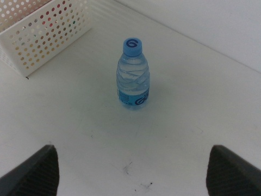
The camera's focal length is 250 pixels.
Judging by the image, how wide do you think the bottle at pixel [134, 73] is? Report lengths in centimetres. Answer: I'd estimate 6.1 cm.
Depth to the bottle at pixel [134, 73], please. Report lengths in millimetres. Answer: Somewhere near 440 mm.
